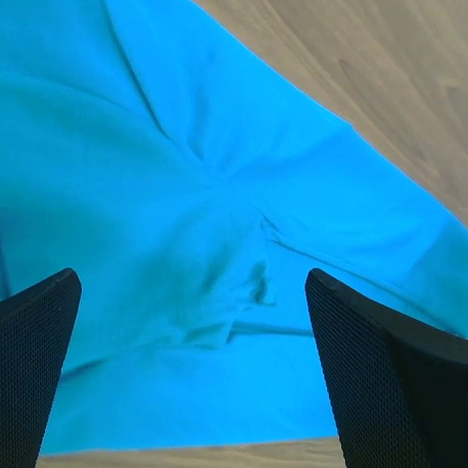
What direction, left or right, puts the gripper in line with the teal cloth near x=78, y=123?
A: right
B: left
B: left

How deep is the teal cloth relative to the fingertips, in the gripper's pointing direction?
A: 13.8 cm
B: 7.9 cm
B: 7.9 cm

